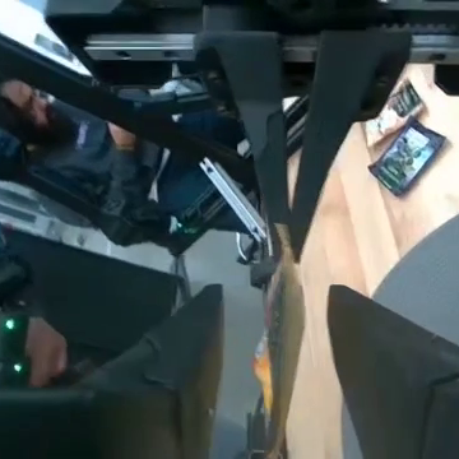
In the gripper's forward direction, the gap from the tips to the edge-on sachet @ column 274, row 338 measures 0.012 meters.
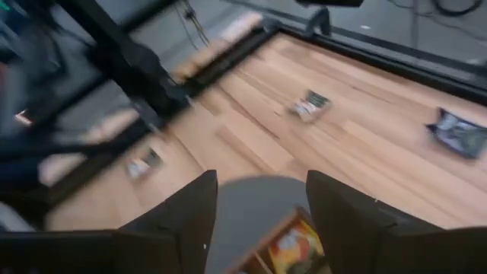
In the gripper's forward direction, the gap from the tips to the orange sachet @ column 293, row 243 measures 0.141 meters.
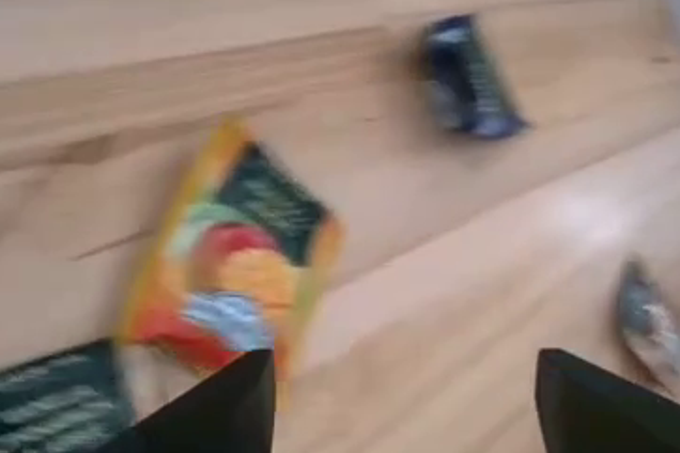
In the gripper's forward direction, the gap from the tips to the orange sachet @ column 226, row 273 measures 0.080 meters.
